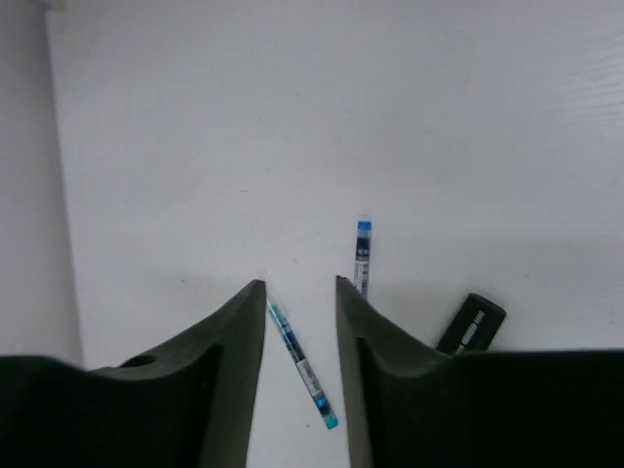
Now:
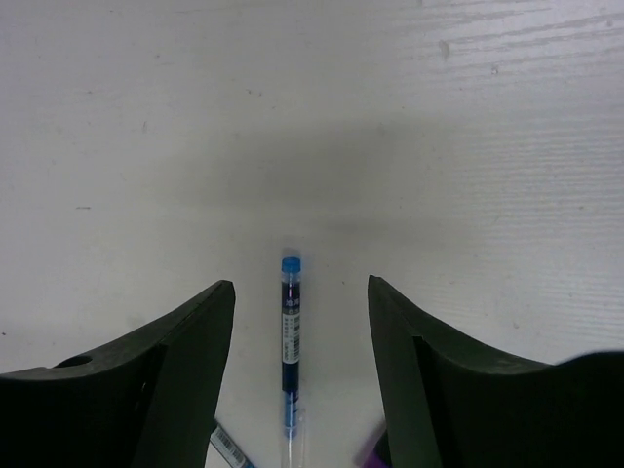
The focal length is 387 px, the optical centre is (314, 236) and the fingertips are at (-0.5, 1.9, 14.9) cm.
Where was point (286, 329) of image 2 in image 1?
[356, 272]
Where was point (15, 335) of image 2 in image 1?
[189, 281]
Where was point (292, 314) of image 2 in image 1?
[361, 261]
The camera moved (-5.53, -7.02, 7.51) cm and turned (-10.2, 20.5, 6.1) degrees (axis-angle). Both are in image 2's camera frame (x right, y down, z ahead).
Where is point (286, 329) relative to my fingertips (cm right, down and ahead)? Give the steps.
Match in image 1: (356, 272)
Lens distortion: small
Corrected for the turn = (356, 272) rotated by (10.2, -20.5, -6.1) degrees = (215, 205)
Shift in y = 205 - 329 = -124 px
Pixels from centre = 205 - 236 = -31 px
Depth = (focal length · move down - pixels from centre · move ahead) / shift = (387 · (-7.02) - (-31) · 7.51) / (-124) = (-2716.74 - (-232.81)) / (-124) = -2483.93 / (-124) = 20.0 cm
Right of the camera = (x - centre x) · depth / focal length = (286 - 314) · 20.0 / 387 = -1.4 cm
Down from the camera = (y - centre y) · depth / focal length = (329 - 236) · 20.0 / 387 = 4.8 cm
From the fingertips = (right, down, depth) - fingertips = (-1.4, 4.8, 20.0) - (-0.5, 1.9, 14.9) = (-0.9, 2.9, 5.1) cm
Is that point where the fingertips would close? no
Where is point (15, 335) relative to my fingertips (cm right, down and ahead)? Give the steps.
Match in image 1: (189, 281)
Lens distortion: small
Corrected for the turn = (189, 281) rotated by (10.2, -20.5, -6.1) degrees = (13, 237)
Shift in y = 237 - 335 = -98 px
Pixels from centre = 237 - 236 = 1 px
Depth = (focal length · move down - pixels from centre · move ahead) / shift = (387 · (-7.02) - 1 · 7.51) / (-98) = (-2716.74 - 7.51) / (-98) = -2724.25 / (-98) = 27.8 cm
Right of the camera ≈ -21.8 cm
Down from the camera ≈ 7.3 cm
From the fingertips = (right, down, depth) - fingertips = (-21.8, 7.3, 27.8) - (-0.5, 1.9, 14.9) = (-21.3, 5.4, 12.9) cm
Is that point where the fingertips would close? no
